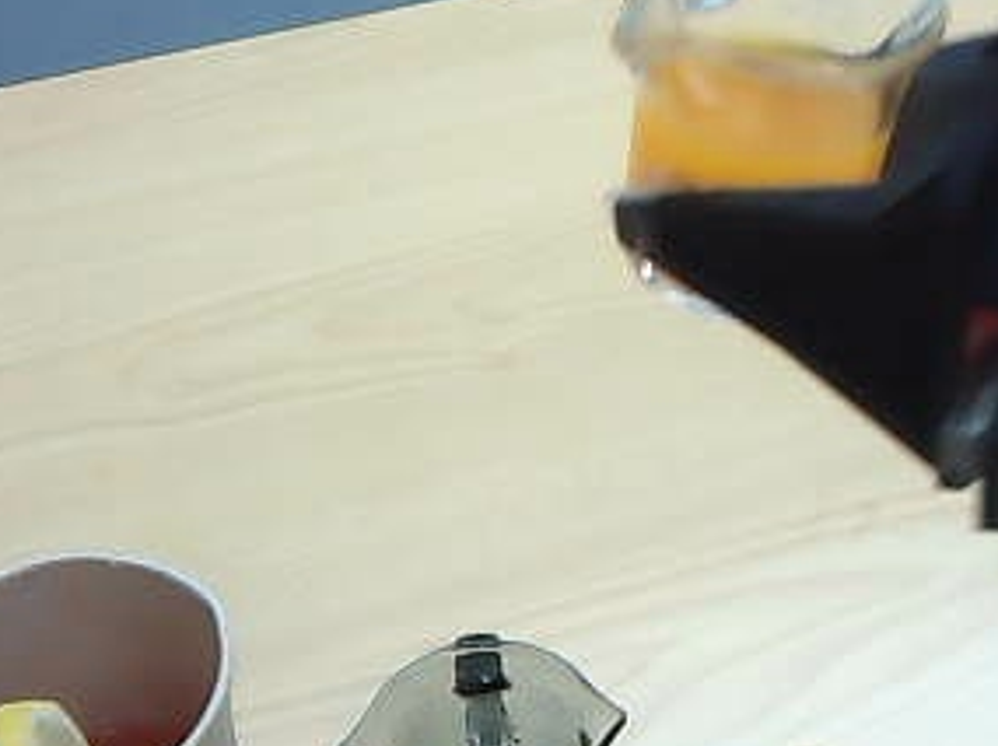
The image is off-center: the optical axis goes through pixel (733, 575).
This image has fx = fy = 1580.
**Could you estimate the x, y, z coordinates of the cup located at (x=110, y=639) relative to the camera? I'd like them in centimetres, and the axes are x right, y down, z forward.**
(-15.2, 1.6, 38.9)

**I need the 3D location of the bright opaque orange juice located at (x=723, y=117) in the camera's coordinate frame (x right, y down, z forward). What is it in centimetres?**
(-0.2, -8.5, 29.4)

